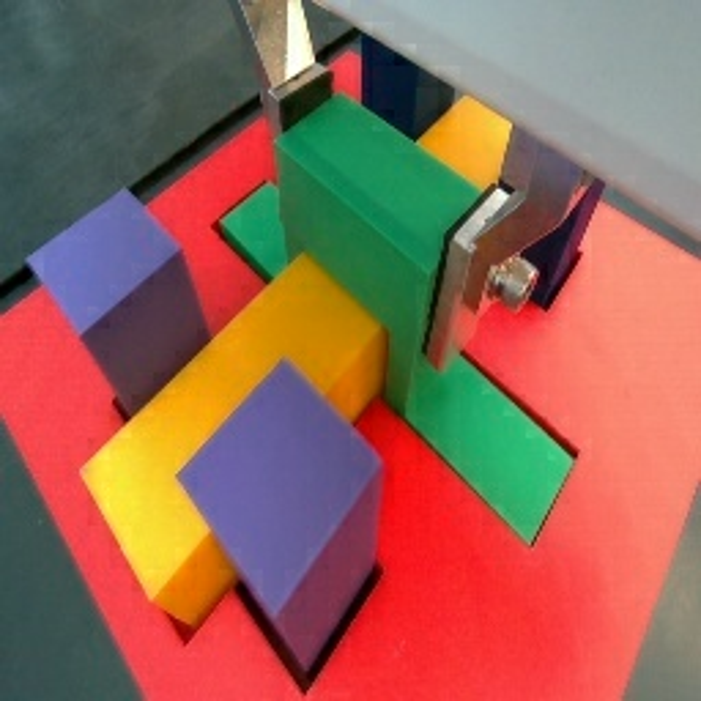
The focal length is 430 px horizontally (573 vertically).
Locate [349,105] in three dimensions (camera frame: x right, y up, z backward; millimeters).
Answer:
(2, 64, -148)

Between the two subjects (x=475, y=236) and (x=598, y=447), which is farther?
(x=598, y=447)

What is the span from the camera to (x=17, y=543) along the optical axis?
190 mm

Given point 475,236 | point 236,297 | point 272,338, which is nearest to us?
point 475,236

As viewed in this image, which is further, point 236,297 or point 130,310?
point 236,297

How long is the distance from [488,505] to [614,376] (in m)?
0.065

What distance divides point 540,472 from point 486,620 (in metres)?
0.042

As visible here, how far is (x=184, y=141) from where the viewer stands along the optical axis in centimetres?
30.5

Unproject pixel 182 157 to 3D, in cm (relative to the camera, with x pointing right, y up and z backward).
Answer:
(-11.9, 10.9, -31.6)

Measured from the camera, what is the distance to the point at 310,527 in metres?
0.077

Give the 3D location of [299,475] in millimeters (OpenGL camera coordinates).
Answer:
(-8, -17, -81)

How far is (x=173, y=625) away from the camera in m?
0.123

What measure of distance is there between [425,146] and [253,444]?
0.130m

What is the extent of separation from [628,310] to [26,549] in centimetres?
26.8

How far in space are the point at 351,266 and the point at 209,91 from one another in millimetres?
241

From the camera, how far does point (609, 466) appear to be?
0.462ft

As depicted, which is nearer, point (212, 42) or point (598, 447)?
point (598, 447)

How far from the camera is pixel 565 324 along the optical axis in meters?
0.168

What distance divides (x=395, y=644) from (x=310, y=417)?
0.064 metres

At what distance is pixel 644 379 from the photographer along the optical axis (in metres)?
0.155

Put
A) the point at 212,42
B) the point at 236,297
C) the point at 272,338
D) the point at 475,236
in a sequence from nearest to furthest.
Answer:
1. the point at 475,236
2. the point at 272,338
3. the point at 236,297
4. the point at 212,42

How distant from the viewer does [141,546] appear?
0.101m

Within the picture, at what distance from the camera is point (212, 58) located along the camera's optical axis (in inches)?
12.32
